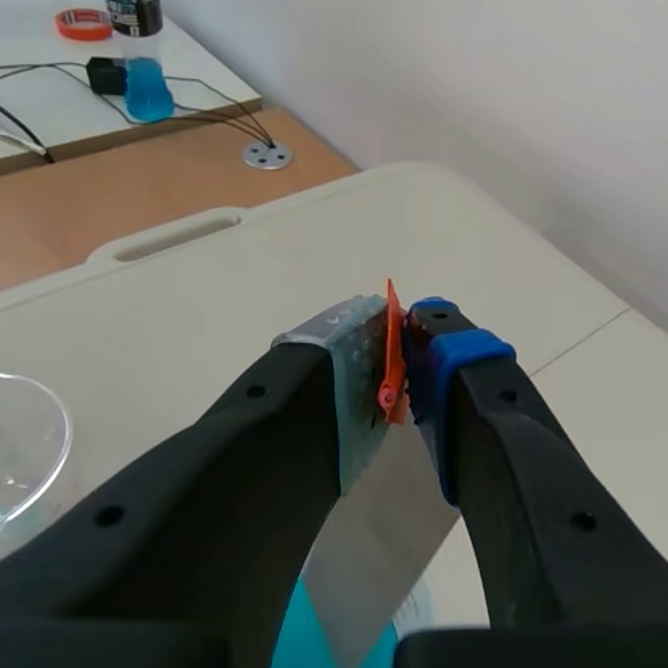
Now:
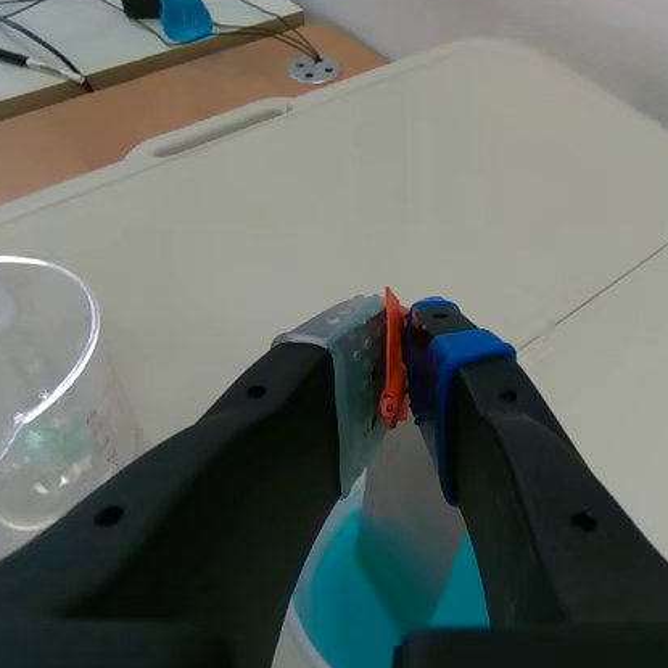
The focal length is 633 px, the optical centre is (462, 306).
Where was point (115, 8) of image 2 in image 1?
[81, 83]
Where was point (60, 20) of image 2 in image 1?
[26, 91]
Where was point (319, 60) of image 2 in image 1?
[272, 146]
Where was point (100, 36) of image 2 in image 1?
[64, 107]
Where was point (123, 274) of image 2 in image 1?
[82, 370]
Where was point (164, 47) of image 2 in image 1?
[127, 125]
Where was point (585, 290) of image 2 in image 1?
hidden
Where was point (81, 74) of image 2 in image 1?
[43, 146]
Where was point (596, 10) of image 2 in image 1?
[519, 135]
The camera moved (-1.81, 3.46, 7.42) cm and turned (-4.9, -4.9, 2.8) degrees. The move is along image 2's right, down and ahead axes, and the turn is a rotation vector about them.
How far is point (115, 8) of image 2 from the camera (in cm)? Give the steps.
Match in image 1: (81, 83)
Lens distortion: too large to triangulate
Depth ~ 93.1 cm
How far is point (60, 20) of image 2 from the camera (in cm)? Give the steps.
Match in image 1: (26, 91)
Lens distortion: too large to triangulate
Depth ~ 90.2 cm
